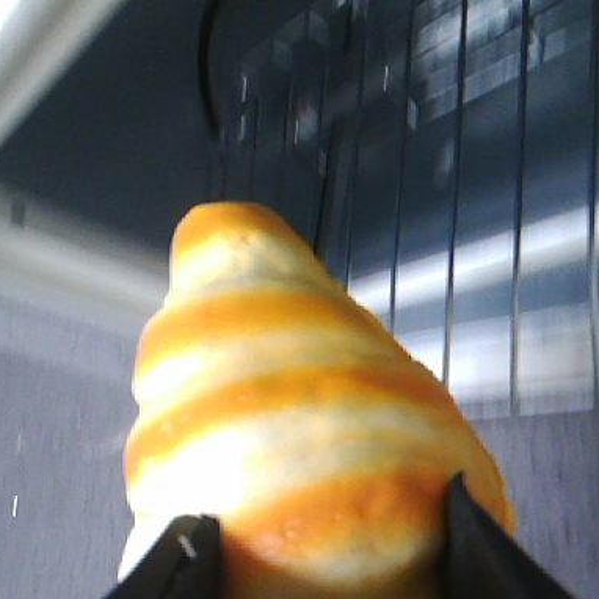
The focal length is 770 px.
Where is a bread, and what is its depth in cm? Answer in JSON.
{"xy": [292, 424], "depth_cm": 10.8}
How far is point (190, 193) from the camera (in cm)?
33.5
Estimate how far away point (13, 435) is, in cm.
74.6
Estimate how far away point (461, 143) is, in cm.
31.9
